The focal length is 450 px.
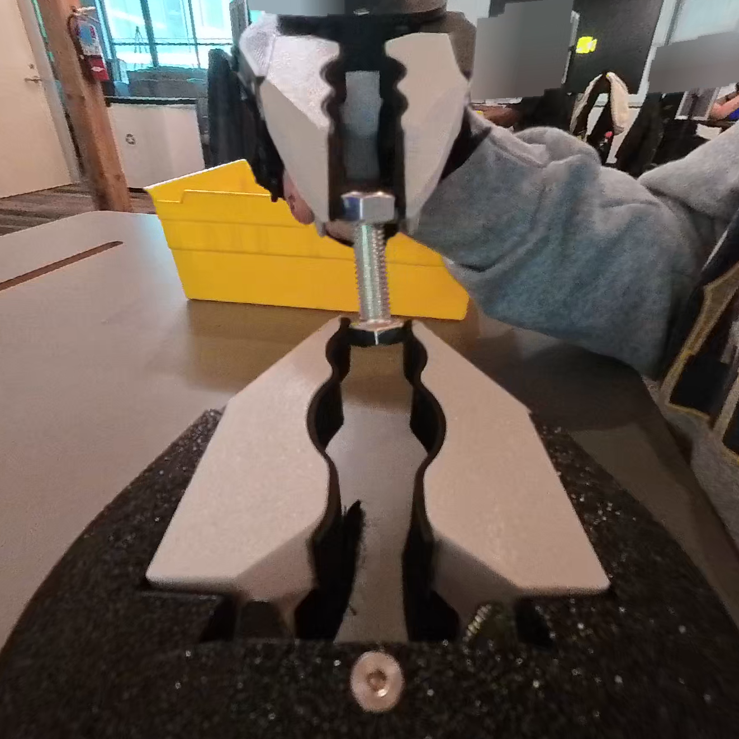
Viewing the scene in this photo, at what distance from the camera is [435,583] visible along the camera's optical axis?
76 millimetres

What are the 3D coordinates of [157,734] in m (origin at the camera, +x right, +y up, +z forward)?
(-0.021, -0.037, 0.046)

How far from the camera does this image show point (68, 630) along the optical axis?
5.8 centimetres

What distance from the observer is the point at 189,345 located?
0.351m

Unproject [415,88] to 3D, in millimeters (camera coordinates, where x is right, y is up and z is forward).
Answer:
(15, 87, 140)

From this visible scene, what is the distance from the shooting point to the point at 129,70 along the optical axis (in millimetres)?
4728

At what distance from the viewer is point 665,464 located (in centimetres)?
24.4

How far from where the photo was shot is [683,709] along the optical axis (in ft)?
0.167

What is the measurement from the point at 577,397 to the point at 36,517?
30.9 centimetres

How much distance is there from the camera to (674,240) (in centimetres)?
27.4

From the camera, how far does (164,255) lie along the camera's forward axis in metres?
0.545

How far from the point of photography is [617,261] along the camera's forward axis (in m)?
0.278

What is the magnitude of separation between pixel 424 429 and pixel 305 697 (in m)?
0.065

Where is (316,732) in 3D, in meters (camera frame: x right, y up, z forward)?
(-0.005, -0.037, 0.046)

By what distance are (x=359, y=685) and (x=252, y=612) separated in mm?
17
